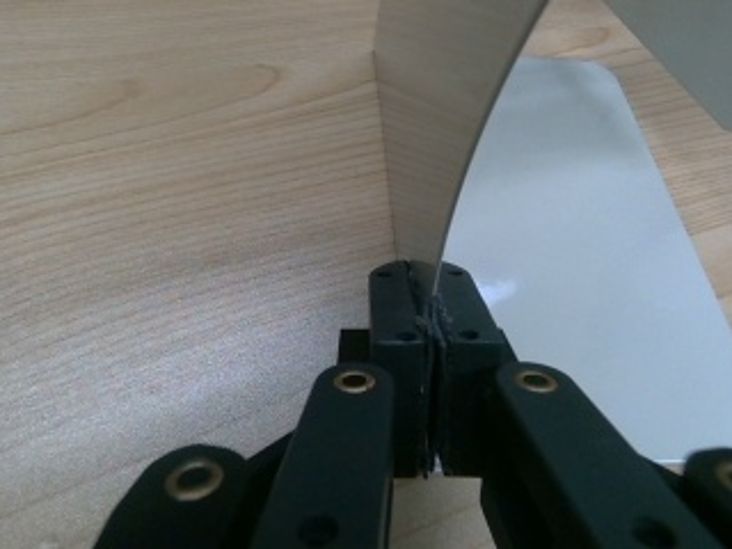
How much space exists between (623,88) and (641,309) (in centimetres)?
9.4

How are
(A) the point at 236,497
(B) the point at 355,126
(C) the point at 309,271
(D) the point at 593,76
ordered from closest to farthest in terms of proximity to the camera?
(A) the point at 236,497, (C) the point at 309,271, (B) the point at 355,126, (D) the point at 593,76

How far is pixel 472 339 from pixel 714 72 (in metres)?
0.144

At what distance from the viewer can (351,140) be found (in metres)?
0.144

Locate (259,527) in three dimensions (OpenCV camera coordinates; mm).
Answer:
(-10, 24, 48)

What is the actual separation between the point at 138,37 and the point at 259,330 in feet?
0.357

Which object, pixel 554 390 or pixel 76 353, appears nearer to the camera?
pixel 554 390

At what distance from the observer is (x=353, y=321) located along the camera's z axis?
4.45 inches

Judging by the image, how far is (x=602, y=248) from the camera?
13.6cm

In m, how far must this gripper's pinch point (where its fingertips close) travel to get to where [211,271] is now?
0.046

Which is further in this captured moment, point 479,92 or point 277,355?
point 277,355

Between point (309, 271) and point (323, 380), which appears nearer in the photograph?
point (323, 380)

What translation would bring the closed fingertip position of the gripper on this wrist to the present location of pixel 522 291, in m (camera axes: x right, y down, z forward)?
(0.030, -0.003, 0.011)

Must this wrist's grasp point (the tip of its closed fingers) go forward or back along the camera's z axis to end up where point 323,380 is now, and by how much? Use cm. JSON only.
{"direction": "back", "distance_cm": 4.3}

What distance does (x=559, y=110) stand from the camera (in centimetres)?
16.4

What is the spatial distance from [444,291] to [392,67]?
0.236ft

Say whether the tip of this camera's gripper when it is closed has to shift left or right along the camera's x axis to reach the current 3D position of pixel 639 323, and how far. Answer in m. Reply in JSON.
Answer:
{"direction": "right", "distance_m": 0.059}

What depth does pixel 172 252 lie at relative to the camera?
0.383 ft

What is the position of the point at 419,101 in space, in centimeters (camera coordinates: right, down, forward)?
(1.1, -3.5, 9.9)

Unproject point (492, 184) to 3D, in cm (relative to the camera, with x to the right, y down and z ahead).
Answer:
(3.6, -2.6, 14.2)

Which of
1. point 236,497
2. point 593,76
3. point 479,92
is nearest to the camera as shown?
point 236,497

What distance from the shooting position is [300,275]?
118 millimetres

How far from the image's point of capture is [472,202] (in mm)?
137

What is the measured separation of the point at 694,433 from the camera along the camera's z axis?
0.364ft

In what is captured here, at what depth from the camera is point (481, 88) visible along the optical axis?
0.073 meters

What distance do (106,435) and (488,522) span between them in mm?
71

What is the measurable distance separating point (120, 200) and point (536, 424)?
4.28 inches
